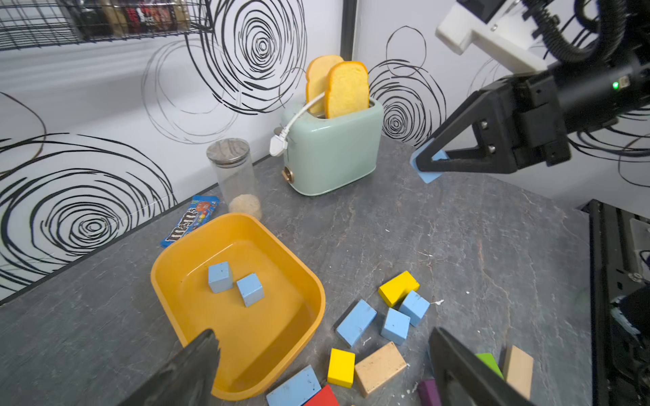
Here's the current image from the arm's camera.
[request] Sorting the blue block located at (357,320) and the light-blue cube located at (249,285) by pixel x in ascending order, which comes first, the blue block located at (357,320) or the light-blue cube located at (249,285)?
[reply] the light-blue cube
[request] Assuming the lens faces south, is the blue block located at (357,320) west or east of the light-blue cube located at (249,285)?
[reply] west
